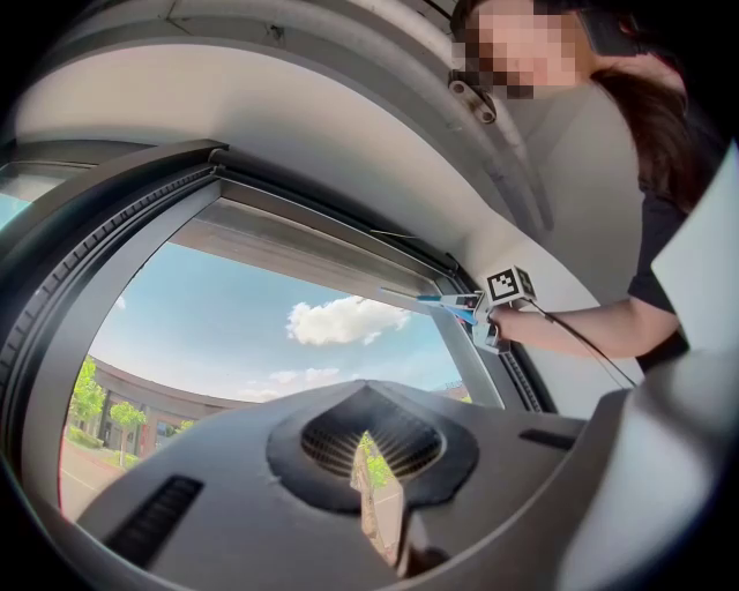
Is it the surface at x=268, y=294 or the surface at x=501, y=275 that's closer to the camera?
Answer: The surface at x=501, y=275
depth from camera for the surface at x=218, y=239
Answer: 0.345m
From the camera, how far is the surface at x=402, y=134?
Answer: 0.365m
